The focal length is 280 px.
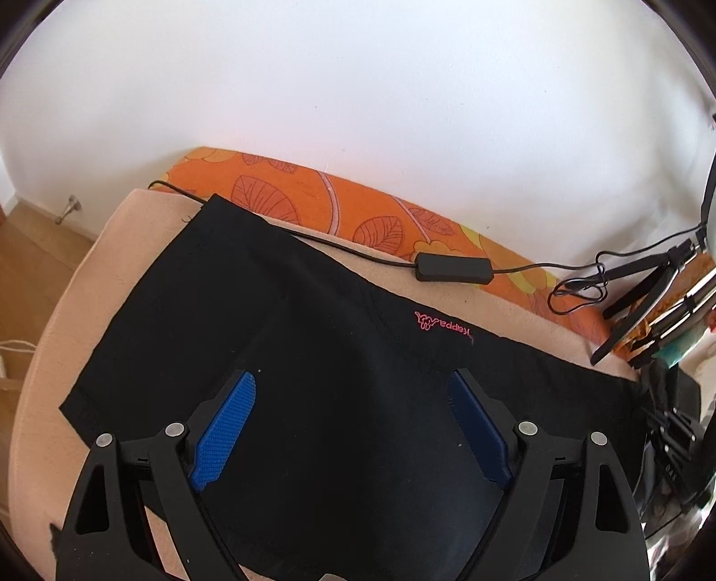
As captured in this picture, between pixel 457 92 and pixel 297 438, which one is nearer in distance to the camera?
pixel 297 438

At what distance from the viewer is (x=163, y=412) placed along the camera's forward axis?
11.5 cm

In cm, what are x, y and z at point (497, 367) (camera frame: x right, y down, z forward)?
(10.6, 5.8, 18.5)

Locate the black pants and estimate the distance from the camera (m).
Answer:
(312, 358), 0.151 m

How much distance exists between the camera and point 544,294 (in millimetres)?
261

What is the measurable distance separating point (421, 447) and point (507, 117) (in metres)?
0.256

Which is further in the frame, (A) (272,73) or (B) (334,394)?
(A) (272,73)

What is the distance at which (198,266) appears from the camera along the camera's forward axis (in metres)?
0.163

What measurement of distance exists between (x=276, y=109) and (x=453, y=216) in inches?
8.26

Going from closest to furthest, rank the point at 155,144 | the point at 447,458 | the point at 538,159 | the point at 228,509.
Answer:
the point at 228,509 < the point at 447,458 < the point at 538,159 < the point at 155,144

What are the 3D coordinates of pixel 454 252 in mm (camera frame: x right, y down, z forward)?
(92, -36, 250)

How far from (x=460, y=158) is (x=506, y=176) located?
0.049 metres

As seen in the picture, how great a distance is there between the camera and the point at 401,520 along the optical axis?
10.8cm

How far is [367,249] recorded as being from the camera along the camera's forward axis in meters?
0.217

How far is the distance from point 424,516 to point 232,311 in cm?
16.5

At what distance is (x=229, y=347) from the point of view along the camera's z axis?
0.473 ft

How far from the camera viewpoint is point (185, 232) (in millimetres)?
173

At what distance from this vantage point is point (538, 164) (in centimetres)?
19.9

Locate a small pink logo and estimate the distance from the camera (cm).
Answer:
(425, 321), 19.2 cm
